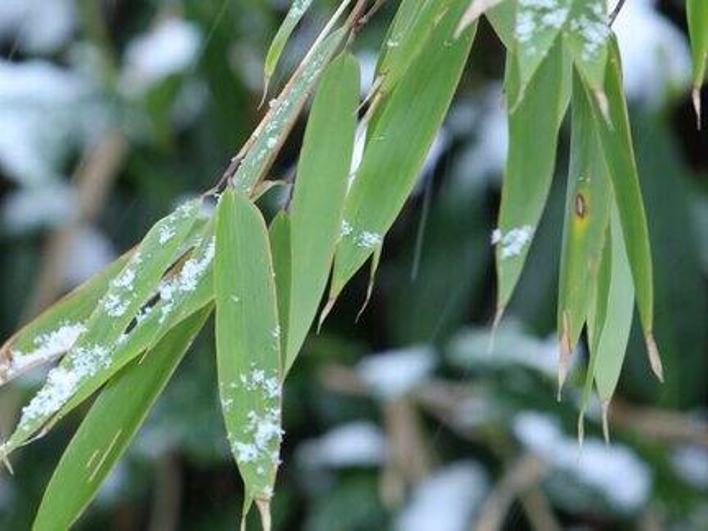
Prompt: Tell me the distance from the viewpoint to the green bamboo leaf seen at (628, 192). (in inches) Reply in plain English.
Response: The green bamboo leaf seen at (628, 192) lies at roughly 35.6 in from the camera.

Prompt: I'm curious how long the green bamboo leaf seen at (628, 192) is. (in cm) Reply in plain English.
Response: From one end to the other, the green bamboo leaf seen at (628, 192) is roughly 12.0 cm.

